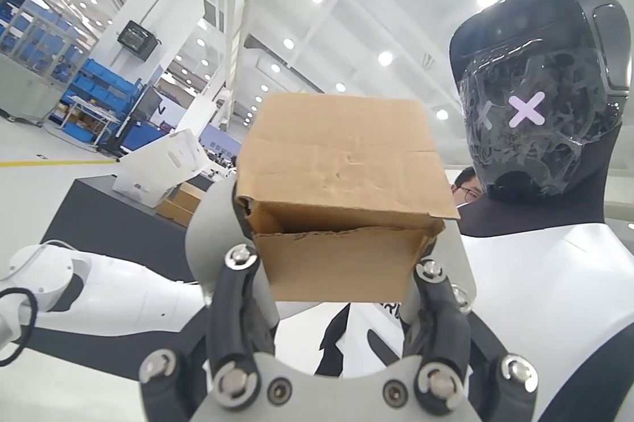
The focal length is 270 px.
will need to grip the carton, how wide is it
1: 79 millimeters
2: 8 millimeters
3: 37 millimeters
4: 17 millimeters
1
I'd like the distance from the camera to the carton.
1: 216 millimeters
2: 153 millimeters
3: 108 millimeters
3
